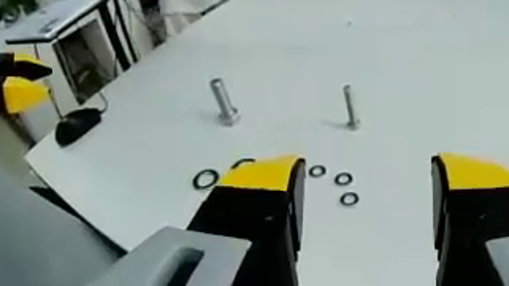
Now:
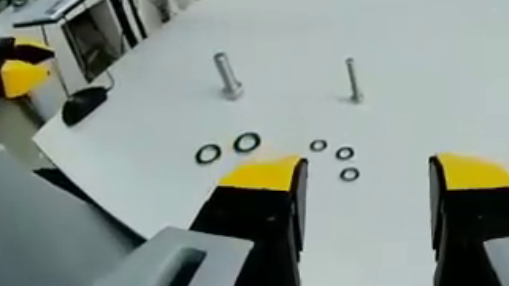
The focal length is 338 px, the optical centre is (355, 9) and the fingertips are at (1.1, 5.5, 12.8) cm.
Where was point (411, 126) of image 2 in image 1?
[408, 145]
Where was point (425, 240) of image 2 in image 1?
[427, 247]
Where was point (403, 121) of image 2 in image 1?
[400, 142]
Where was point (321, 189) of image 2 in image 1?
[318, 213]
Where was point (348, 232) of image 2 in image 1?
[347, 254]
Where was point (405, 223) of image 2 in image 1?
[404, 243]
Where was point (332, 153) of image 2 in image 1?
[330, 179]
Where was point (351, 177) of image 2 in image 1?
[350, 202]
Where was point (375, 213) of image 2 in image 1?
[373, 234]
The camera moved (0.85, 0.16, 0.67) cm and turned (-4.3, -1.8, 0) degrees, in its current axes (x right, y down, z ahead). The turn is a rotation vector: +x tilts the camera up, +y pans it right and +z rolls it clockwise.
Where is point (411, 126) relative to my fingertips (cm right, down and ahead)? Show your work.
Same point in image 1: (408, 145)
Lens distortion: small
Corrected for the turn = (408, 145) rotated by (4.3, 1.8, 0) degrees = (417, 117)
Disparity in y = 117 - 126 = -9 px, too small to triangulate
Estimated depth ≈ 35.6 cm
Right of the camera ≈ 6.2 cm
Down from the camera ≈ 13.0 cm
Offset = (right, down, depth) - fingertips = (6.2, 13.0, 35.6) - (1.1, 5.5, 12.8) = (5.1, 7.5, 22.8) cm
Between the fingers? no
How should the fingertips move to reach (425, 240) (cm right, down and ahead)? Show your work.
Same point in image 1: (427, 247)
Lens distortion: too large to triangulate
Estimated depth ≈ 22.6 cm
Right of the camera ≈ 5.8 cm
Down from the camera ≈ 19.0 cm
Offset = (right, down, depth) - fingertips = (5.8, 19.0, 22.6) - (1.1, 5.5, 12.8) = (4.7, 13.5, 9.8) cm
Between the fingers? no
